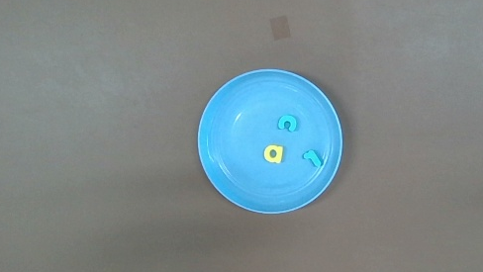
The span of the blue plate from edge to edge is 0.198 metres.
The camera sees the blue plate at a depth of 0.546 metres.
